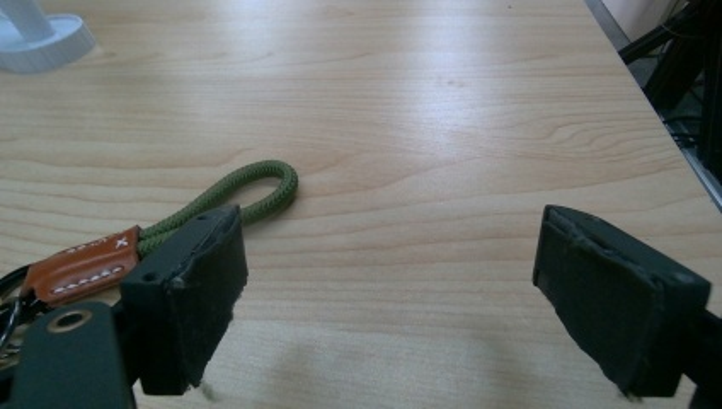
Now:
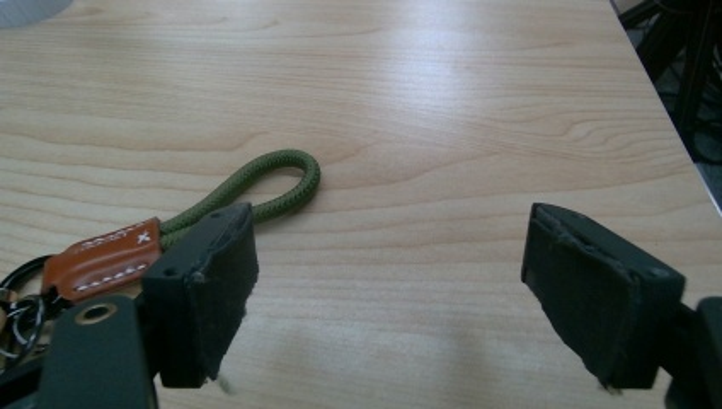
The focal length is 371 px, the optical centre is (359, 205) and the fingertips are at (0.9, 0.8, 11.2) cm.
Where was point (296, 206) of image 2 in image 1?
[273, 213]
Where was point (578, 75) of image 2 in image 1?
[562, 83]
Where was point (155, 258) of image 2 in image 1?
[133, 262]
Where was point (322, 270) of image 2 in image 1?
[295, 272]
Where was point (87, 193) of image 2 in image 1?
[81, 208]
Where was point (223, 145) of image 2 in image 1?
[211, 161]
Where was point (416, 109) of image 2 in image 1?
[397, 122]
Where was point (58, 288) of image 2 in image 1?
[36, 291]
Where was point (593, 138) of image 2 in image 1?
[577, 140]
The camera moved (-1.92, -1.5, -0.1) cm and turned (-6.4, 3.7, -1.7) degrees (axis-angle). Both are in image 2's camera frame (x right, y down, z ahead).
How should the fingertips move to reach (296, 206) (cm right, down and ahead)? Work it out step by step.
Match in image 1: (273, 213)
Lens distortion: small
With the camera's turn undone = (273, 213) rotated by (6.4, -3.7, 1.7) degrees = (247, 168)
Parallax in x = 247 - 296 = -49 px
Pixels from centre = 247 - 359 = -112 px
Depth = (focal length · move right - pixels from centre · move ahead) / parallax = (371 · (-1.92) - (-112) · (-0.1)) / (-49) = (-712.32 - 11.2) / (-49) = -723.52 / (-49) = 14.8 cm
Right of the camera = (x - centre x) · depth / focal length = (296 - 359) · 14.8 / 371 = -2.5 cm
Down from the camera = (y - centre y) · depth / focal length = (206 - 205) · 14.8 / 371 = 0.0 cm
Offset = (right, down, depth) - fingertips = (-2.5, 0.0, 14.8) - (0.9, 0.8, 11.2) = (-3.4, -0.8, 3.6) cm
Would closing now pinch that exact spot? no
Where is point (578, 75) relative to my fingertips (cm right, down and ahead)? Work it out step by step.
Match in image 1: (562, 83)
Lens distortion: small
With the camera's turn undone = (562, 83) rotated by (6.4, -3.7, 1.7) degrees = (544, 46)
Parallax in x = 544 - 578 = -34 px
Pixels from centre = 544 - 359 = 185 px
Depth = (focal length · move right - pixels from centre · move ahead) / parallax = (371 · (-1.92) - 185 · (-0.1)) / (-34) = (-712.32 - (-18.5)) / (-34) = -693.82 / (-34) = 20.4 cm
Right of the camera ≈ 12.2 cm
Down from the camera ≈ -7.2 cm
Offset = (right, down, depth) - fingertips = (12.2, -7.2, 20.4) - (0.9, 0.8, 11.2) = (11.3, -8.0, 9.2) cm
Would closing now pinch that exact spot? no
